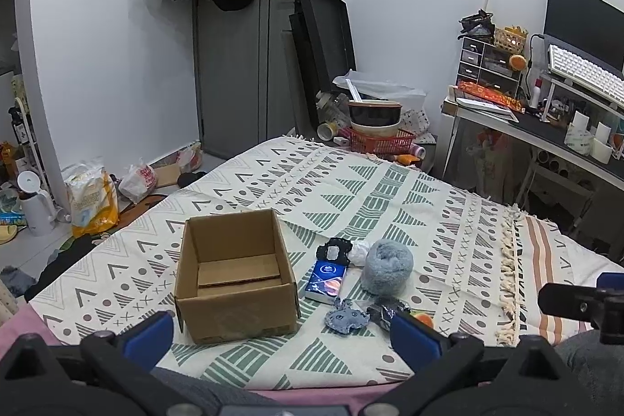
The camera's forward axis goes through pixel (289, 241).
x, y, z in cm of the small denim-blue plush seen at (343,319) relative to the camera (x right, y down, z forward)?
[8.7, 12.1, 46.2]
Give the position of the blue tissue pack in the camera frame (x right, y down, z forward), in cm.
[6.9, 7.3, 52.5]
